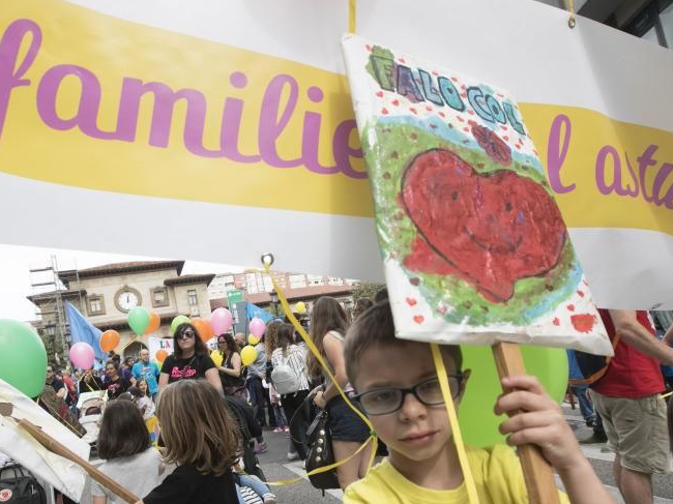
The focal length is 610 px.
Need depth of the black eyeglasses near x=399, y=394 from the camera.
66.0cm

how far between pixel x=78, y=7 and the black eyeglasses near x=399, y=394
53.7cm

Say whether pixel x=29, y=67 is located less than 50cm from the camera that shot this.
nope

